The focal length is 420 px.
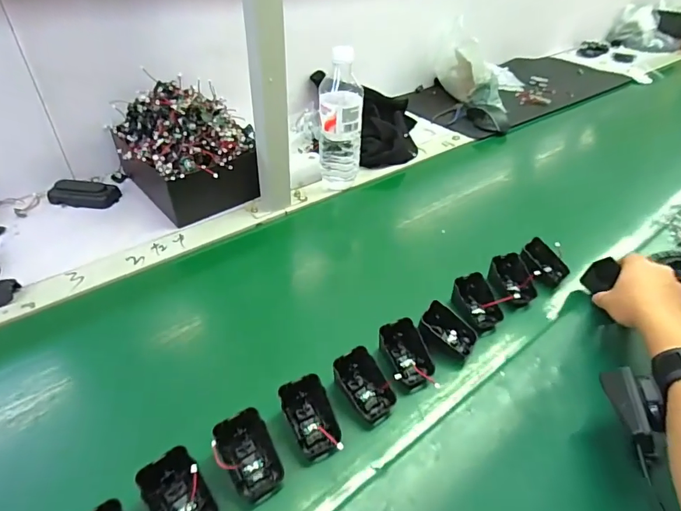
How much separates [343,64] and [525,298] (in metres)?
0.428

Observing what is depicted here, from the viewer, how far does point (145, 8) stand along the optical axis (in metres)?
0.672

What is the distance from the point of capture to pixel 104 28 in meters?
0.658

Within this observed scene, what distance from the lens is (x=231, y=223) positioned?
66.2 centimetres

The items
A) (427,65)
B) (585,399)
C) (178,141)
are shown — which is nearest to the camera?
(585,399)

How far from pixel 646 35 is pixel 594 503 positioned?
1.938 metres

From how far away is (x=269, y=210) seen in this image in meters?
0.687

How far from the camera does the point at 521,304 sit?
556 millimetres

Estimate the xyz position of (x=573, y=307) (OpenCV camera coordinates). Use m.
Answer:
(0.310, 0.069, 0.563)

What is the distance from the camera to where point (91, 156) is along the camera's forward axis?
722mm

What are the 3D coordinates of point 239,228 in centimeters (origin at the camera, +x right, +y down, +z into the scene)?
(-15.7, -4.2, 65.7)

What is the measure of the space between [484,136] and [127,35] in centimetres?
70.8

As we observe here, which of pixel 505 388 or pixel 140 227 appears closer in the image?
pixel 505 388

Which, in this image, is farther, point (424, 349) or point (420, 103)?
point (420, 103)

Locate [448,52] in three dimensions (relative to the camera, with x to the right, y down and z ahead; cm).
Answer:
(29.0, -54.5, 113.3)

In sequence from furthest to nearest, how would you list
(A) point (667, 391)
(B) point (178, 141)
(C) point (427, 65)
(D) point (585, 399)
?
1. (C) point (427, 65)
2. (B) point (178, 141)
3. (D) point (585, 399)
4. (A) point (667, 391)

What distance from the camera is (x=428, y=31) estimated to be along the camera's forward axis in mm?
1070

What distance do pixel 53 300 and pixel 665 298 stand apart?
70.3 cm

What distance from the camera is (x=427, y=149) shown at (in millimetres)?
888

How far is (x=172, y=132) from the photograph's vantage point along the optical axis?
64.3cm

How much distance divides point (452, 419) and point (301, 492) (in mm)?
163

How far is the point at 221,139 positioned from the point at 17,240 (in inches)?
13.16

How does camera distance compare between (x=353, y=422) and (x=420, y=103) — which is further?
(x=420, y=103)
